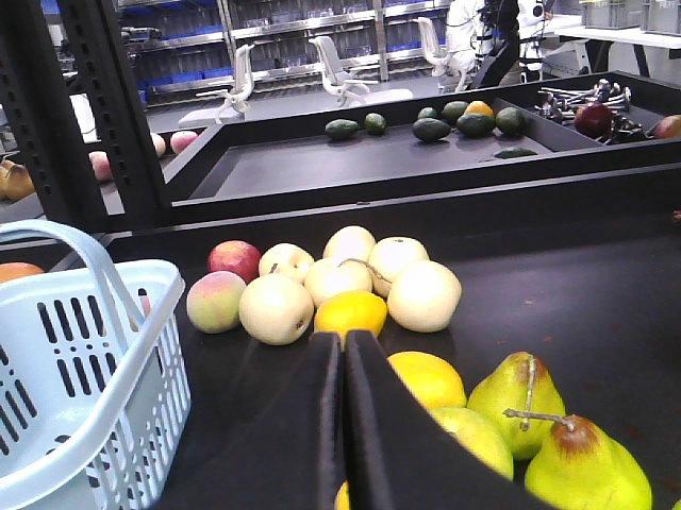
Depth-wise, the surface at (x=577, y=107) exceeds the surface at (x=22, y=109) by 547 millimetres.
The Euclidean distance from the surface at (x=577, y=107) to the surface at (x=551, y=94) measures 150 millimetres.
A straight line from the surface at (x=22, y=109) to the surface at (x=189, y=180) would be 428 millimetres long.
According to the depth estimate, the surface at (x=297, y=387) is 90 millimetres from the camera.
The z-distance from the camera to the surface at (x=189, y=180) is 1194 millimetres.
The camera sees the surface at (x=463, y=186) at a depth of 896 millimetres.
